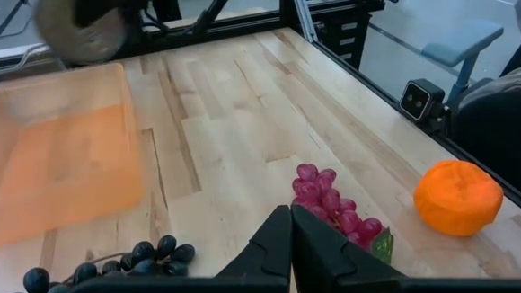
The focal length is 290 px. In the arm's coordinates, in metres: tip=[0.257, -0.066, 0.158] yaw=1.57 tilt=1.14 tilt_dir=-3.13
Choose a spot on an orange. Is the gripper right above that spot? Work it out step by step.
Orange: at (456, 198)
Where the gripper would land: below the picture
Error right in the picture ≈ 0.163 m
Error up in the picture ≈ 0.104 m
Picture right, in the arm's axes = (cos(yaw), sin(yaw)) = (cos(1.57), sin(1.57)) = (0.001, 1.000)
Picture up, in the arm's axes = (-sin(yaw), cos(yaw)) = (-1.000, 0.001)
Move = error right × picture right + error up × picture up = 0.163 × (0.001, 1.000) + 0.104 × (-1.000, 0.001) = (-0.104, 0.163) m
Goal = tip + move = (0.257, -0.066) + (-0.104, 0.163) = (0.153, 0.097) m
Length of the move = √((-0.104)² + 0.163²) = 0.193 m
Lined up (within 0.02 m)? 0.193 ≥ 0.02, so no
